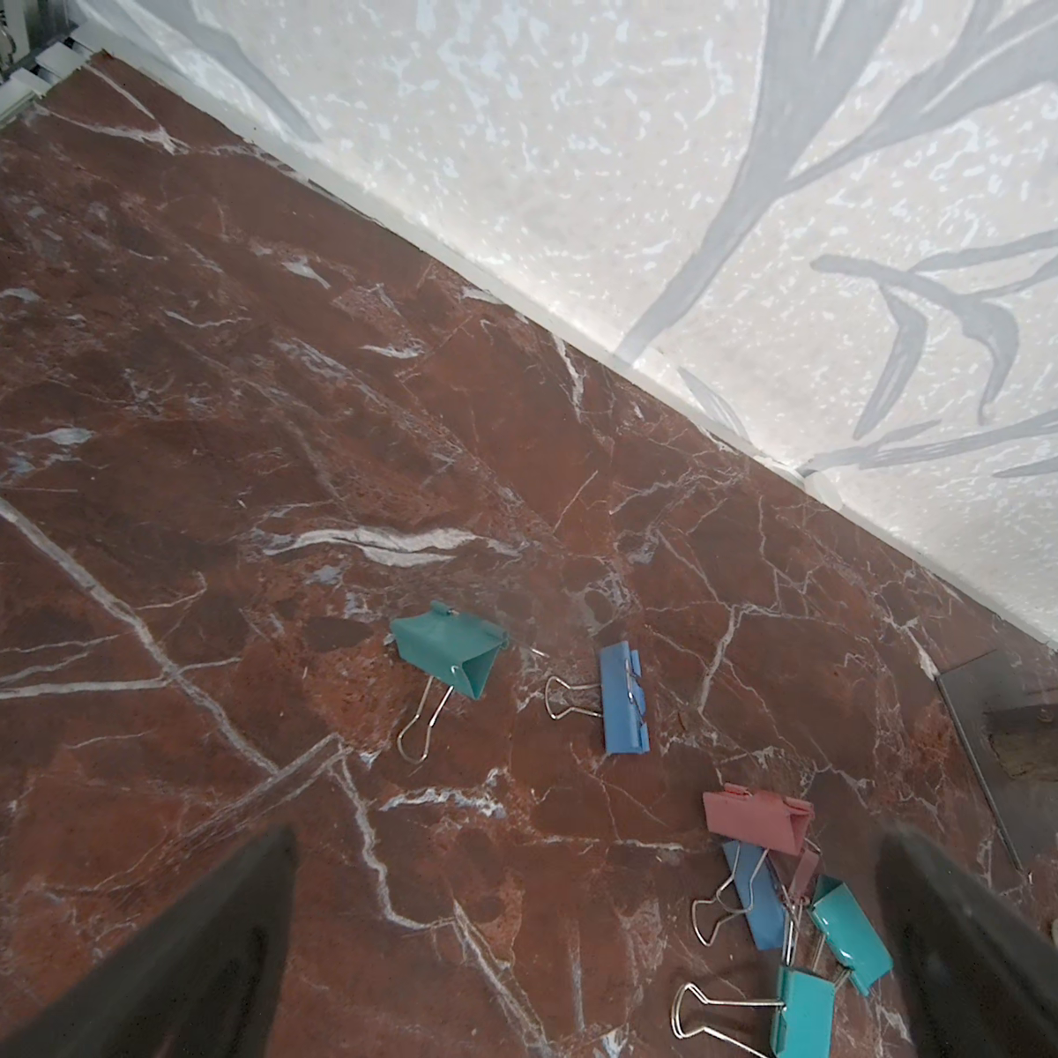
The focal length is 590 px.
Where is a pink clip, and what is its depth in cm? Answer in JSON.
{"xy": [754, 814], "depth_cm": 30.2}
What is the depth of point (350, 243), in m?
0.348
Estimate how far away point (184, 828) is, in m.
0.205
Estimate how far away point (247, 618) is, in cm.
24.1
